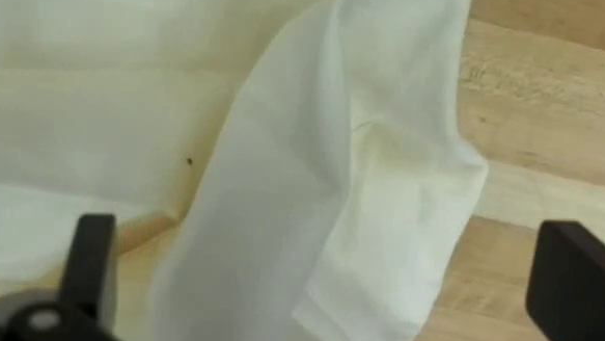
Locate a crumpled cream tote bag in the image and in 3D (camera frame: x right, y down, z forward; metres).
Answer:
(21, 26), at (-0.080, -0.041, 0.208)

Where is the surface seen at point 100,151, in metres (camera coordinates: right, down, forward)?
(-0.060, -0.006, 0.218)

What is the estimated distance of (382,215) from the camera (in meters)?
0.239

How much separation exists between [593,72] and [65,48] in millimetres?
180

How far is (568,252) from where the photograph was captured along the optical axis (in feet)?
0.510

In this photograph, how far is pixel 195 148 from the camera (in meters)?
0.227

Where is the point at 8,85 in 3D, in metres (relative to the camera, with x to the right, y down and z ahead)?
(-0.085, -0.025, 0.211)

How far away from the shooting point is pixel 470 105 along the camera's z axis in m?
0.284

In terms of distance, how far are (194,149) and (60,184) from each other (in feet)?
0.135

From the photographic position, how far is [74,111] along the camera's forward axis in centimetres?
21.7

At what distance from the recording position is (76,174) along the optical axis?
215 mm

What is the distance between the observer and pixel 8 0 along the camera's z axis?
0.203 meters

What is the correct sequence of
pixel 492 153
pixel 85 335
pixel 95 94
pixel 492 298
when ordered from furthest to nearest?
pixel 492 298 > pixel 492 153 > pixel 95 94 > pixel 85 335

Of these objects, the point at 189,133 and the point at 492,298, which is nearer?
the point at 189,133

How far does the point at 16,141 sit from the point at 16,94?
0.047ft

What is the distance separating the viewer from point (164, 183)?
0.739 ft

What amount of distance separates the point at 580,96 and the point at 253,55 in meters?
0.123
